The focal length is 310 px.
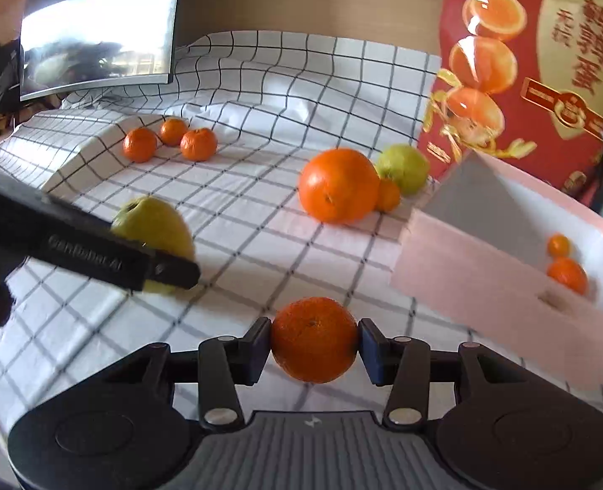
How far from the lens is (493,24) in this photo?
0.23 meters

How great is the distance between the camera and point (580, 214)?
24.0 centimetres

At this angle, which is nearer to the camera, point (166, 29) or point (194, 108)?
point (166, 29)

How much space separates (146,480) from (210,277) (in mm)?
194

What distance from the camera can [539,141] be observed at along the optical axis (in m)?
0.26

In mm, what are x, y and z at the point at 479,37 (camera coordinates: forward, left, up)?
(251, -197, 235)

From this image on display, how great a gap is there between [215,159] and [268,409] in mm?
316

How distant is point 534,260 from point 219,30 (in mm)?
593

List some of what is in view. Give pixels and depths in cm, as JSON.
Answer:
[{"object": "small mandarin", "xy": [314, 338], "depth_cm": 11.4}, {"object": "tiny mandarin", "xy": [387, 194], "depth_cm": 29.1}, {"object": "pink box", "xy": [498, 278], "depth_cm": 16.5}, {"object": "dark monitor", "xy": [96, 31], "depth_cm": 39.5}, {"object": "checked cloth", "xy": [247, 228], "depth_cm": 27.1}, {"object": "red printed fruit bag", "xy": [539, 73], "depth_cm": 22.2}]

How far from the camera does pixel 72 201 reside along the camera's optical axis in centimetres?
29.6

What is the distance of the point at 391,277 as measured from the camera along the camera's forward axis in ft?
0.73

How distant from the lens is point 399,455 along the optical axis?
0.145ft

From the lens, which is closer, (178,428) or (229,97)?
(178,428)

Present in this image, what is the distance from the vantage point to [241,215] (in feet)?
0.94

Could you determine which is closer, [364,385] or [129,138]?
[364,385]

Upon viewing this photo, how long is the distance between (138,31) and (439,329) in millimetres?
569

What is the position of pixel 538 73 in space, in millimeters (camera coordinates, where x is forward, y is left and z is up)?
(223, -249, 185)

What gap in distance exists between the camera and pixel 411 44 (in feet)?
1.19
